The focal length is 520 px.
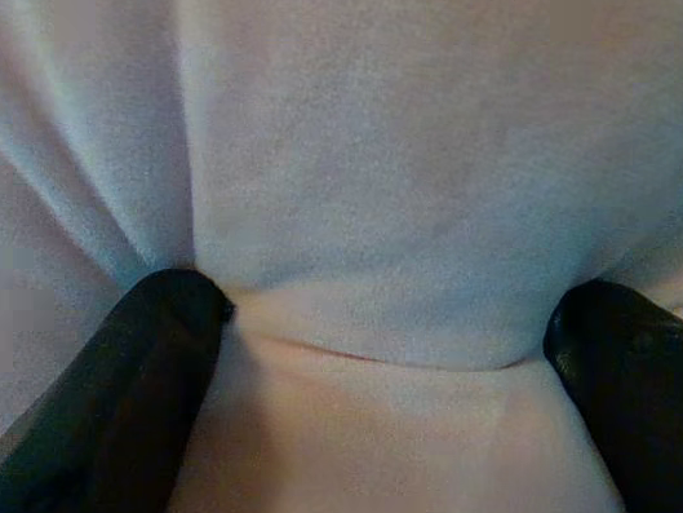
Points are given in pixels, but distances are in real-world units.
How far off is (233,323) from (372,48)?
55 mm

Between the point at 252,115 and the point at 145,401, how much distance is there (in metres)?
0.038

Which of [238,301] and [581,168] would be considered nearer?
[581,168]

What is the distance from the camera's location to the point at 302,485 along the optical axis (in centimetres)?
8.1

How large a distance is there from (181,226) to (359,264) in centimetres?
2.9

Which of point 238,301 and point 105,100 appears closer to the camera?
point 105,100

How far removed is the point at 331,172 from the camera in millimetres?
66

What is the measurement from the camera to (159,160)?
2.82 inches

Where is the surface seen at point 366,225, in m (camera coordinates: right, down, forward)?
(0.003, -0.004, 0.070)

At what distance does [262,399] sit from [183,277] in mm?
24

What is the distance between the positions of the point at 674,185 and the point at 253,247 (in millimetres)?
60

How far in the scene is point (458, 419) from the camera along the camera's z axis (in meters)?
0.085

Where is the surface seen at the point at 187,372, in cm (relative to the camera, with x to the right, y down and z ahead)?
(-2.4, 1.8, 8.0)

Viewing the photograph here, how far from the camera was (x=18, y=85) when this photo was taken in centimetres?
6.7

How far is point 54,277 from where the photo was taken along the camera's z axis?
0.083m

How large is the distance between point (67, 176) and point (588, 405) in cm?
8.6

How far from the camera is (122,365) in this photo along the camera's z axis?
2.58 inches

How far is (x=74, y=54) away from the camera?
64 mm

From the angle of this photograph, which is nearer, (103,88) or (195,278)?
(103,88)

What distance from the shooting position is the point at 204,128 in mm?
67

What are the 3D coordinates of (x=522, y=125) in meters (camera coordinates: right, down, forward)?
(0.021, -0.015, 0.061)
